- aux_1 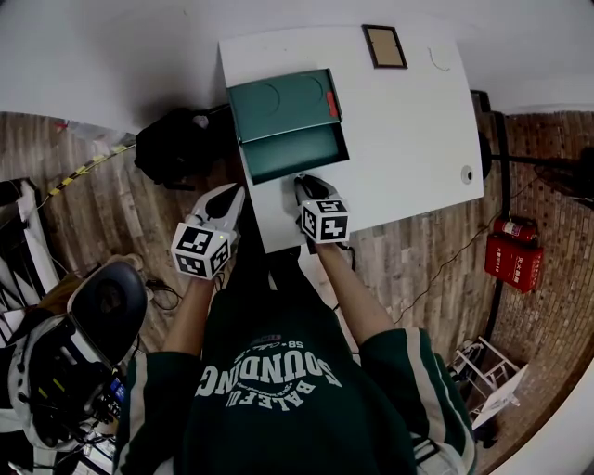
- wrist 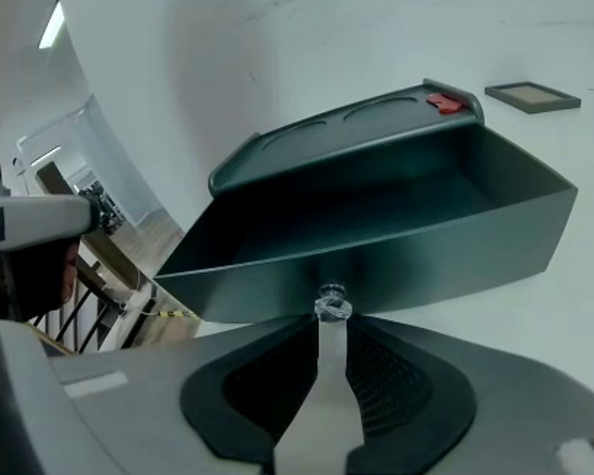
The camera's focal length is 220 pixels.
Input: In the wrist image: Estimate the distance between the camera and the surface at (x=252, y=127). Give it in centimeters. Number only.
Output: 49.0
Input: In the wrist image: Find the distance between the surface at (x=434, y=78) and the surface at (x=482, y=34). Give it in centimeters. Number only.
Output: 13.6
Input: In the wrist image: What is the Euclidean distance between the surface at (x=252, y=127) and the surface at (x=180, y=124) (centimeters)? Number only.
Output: 22.2
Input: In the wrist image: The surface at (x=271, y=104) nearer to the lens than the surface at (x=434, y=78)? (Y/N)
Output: N
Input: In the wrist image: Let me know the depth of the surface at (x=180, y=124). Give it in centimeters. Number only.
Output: 53.2
